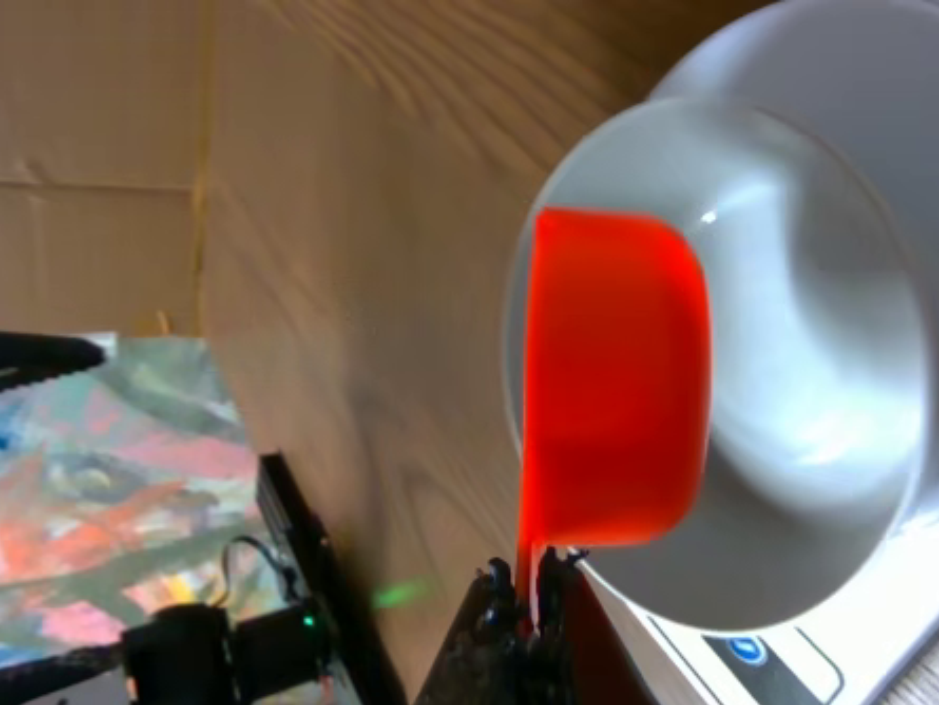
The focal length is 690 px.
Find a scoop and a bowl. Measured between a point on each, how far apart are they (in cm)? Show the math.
Scoop: at (615, 328), depth ≈ 10.6 cm
Bowl: at (710, 165), depth ≈ 17.3 cm
Offset across the image ≈ 5.7 cm
Depth offset = 17.3 − 10.6 = 6.7 cm
Distance = √(offset across the image² + depth offset²) = √(5.7² + 6.7²) = 8.8 cm
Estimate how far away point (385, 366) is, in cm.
46.9
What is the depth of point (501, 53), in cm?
33.0
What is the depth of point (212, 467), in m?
1.097
